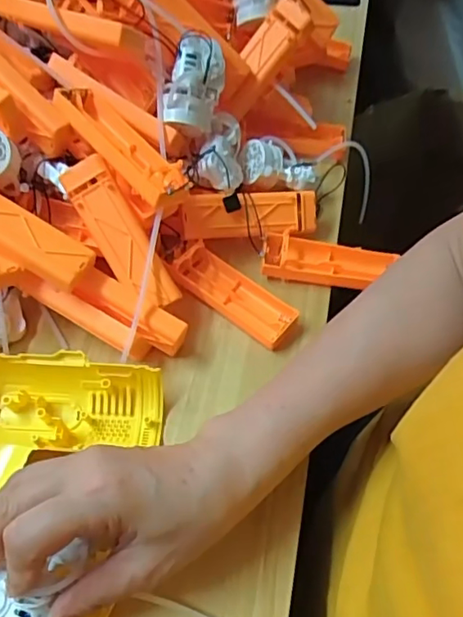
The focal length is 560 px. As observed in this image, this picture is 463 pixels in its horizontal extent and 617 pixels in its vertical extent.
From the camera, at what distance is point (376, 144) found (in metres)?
1.076

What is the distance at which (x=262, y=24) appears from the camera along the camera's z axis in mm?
475

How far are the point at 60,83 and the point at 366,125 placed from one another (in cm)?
72.5

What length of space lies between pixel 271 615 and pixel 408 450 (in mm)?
126

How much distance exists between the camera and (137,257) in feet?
1.255

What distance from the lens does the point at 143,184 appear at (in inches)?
14.86

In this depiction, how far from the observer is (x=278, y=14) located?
0.473 metres

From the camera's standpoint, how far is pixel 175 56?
1.464ft

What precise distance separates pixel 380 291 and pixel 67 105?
241 millimetres

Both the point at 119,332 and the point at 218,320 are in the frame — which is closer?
the point at 119,332

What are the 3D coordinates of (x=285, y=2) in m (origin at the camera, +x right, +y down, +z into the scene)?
(0.043, -0.238, 0.470)

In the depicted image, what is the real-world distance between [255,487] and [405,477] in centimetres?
7.6

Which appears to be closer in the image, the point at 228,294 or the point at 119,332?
the point at 119,332

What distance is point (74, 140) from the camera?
1.401 ft

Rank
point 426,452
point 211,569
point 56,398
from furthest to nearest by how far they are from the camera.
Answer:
point 56,398 → point 211,569 → point 426,452

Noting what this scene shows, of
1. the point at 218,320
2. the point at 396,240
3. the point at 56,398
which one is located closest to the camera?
the point at 56,398

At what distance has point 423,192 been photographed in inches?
45.70

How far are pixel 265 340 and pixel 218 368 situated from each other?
0.041 m

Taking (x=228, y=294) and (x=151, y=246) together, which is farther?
(x=228, y=294)

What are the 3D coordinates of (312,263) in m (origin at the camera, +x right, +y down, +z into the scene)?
(0.064, -0.035, 0.448)

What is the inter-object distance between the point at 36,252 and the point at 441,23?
1.080m

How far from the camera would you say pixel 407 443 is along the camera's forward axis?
0.270m

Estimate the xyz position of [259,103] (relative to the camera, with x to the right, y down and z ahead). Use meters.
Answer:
(0.024, -0.170, 0.493)
